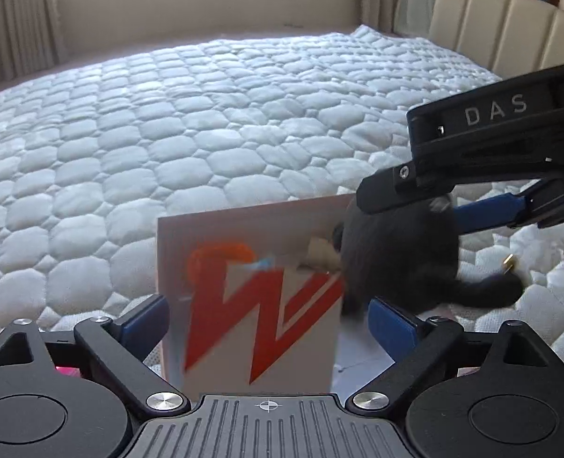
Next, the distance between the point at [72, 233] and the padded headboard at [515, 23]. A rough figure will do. Approximately 139 centimeters.
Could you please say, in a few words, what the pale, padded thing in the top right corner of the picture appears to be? A padded headboard
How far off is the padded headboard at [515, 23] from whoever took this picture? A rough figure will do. The depth is 87 centimeters.
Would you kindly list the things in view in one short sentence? A black gripper, an open white box holding a red and white item and other objects, a dark rounded object, and a quilted bed cover are in view.
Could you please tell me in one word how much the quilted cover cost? Unknown
